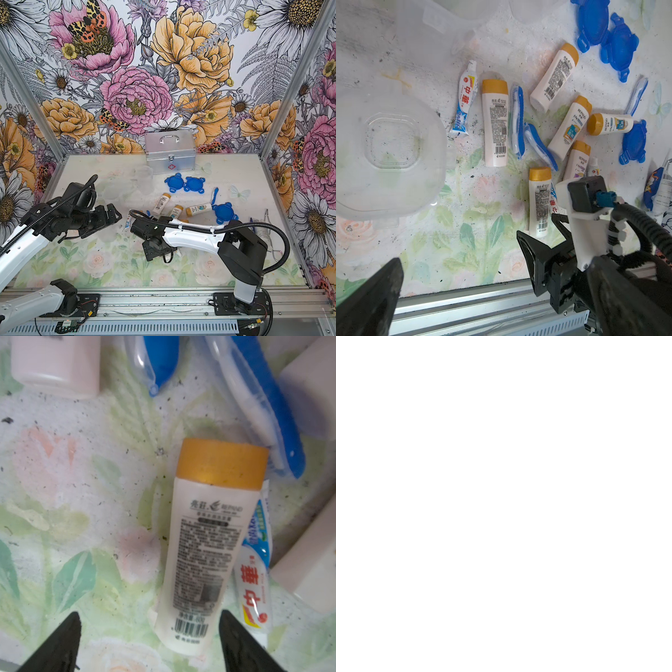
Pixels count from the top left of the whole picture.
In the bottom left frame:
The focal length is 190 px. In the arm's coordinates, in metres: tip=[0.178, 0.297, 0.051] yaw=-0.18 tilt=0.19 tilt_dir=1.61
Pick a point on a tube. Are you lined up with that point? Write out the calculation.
Tube: pixel (253, 586)
Spot straight below the gripper: (152, 572)
Offset right in the picture ≈ 0.062 m
Offset up in the picture ≈ 0.002 m
Picture right, in the arm's axes = (cos(yaw), sin(yaw)) = (cos(-0.18), sin(-0.18)) = (0.984, -0.179)
Picture up, in the arm's axes = (-sin(yaw), cos(yaw)) = (0.179, 0.984)
Move = offset right · picture right + offset up · picture up = 0.062 · (0.984, -0.179) + 0.002 · (0.179, 0.984) = (0.061, -0.009) m
Target = tip + move = (0.178, 0.297) + (0.061, -0.009) = (0.239, 0.288) m
Distance to move = √(0.061² + (-0.009)²) = 0.062 m
Lined up (within 0.02 m)? 0.062 ≥ 0.02, so no
